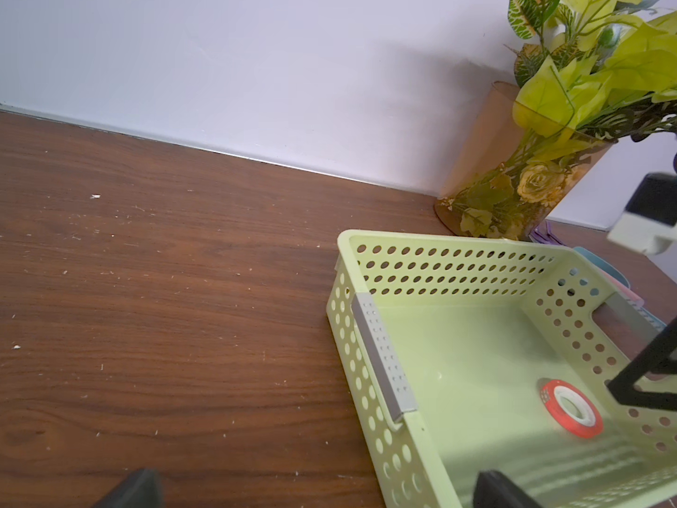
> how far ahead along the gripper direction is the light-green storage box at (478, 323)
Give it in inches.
9.6
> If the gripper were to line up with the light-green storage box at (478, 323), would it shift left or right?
right
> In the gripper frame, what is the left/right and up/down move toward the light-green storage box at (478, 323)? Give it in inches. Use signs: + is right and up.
(7.2, -3.9)
